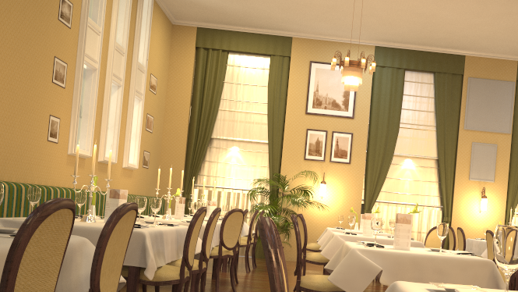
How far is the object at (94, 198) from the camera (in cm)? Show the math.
Edges: (94, 176), (92, 222)
True size ≈ 37.2 cm
Apparent size = sqrt((94 - 92)^2 + (222 - 176)^2) = 46 px
Focal length ≈ 690 px
Depth = focal length * true size / apparent size = 690 * 37.2 / 46 = 558.0 cm
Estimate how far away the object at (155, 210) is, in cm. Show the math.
Edges: (155, 197), (155, 226)
True size ≈ 24.4 cm
Apparent size = 226 - 197 = 29 px
Depth = focal length * true size / apparent size = 690 * 24.4 / 29 = 580.6 cm
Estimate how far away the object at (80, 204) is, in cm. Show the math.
Edges: (81, 189), (80, 218)
True size ≈ 24.0 cm
Apparent size = sqrt((81 - 80)^2 + (218 - 189)^2) = 29 px
Depth = focal length * true size / apparent size = 690 * 24.0 / 29 = 571.0 cm
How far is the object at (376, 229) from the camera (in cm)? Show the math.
Edges: (382, 218), (375, 246)
True size ≈ 21.5 cm
Apparent size = sqrt((382 - 375)^2 + (246 - 218)^2) = 29 px
Depth = focal length * true size / apparent size = 690 * 21.5 / 29 = 511.6 cm
